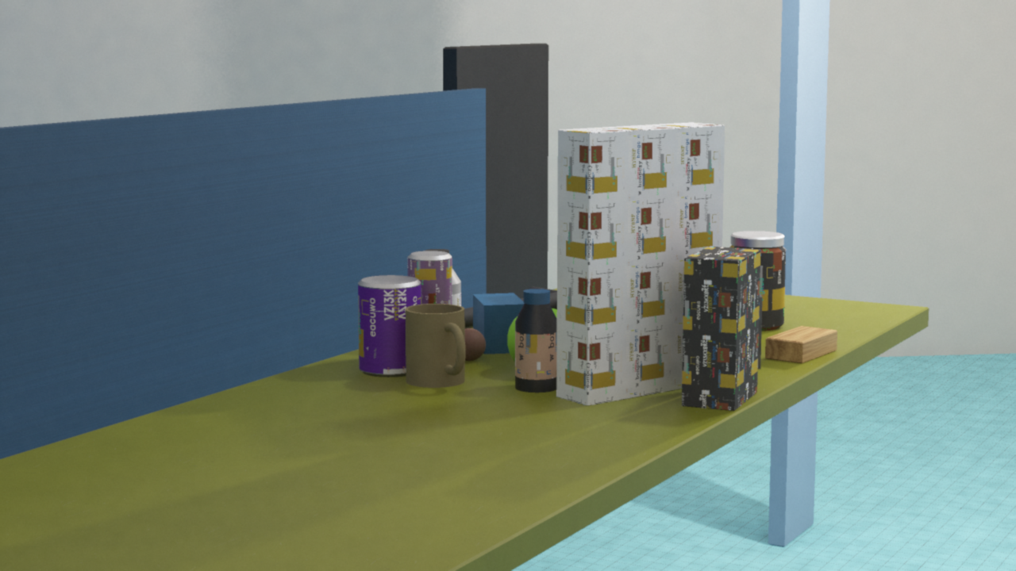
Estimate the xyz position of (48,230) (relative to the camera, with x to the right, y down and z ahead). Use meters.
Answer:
(-0.522, -0.063, 1.932)

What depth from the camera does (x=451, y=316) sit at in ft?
6.304

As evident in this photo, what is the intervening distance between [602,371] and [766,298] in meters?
0.477

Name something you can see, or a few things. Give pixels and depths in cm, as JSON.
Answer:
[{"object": "block", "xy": [495, 319], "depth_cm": 210.9}, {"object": "mug", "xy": [435, 345], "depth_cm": 192.1}]

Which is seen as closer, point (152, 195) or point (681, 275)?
point (681, 275)

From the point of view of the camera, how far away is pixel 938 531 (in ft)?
12.850

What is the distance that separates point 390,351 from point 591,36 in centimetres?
372.1

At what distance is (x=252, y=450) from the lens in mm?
1655

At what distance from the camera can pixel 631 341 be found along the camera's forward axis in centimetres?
186.6

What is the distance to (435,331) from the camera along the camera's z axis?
1918 millimetres

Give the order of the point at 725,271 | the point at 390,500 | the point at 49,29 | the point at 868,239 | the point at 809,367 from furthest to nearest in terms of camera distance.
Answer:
the point at 868,239 > the point at 49,29 > the point at 809,367 > the point at 725,271 > the point at 390,500

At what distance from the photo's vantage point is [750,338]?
186.0 cm

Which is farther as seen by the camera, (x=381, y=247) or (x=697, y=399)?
(x=381, y=247)

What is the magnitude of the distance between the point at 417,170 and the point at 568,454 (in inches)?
41.02

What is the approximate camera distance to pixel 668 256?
1883mm

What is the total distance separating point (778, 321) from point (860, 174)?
3.608m

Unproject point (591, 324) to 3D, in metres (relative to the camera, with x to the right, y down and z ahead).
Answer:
(0.090, 0.042, 1.828)

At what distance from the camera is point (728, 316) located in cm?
180.4
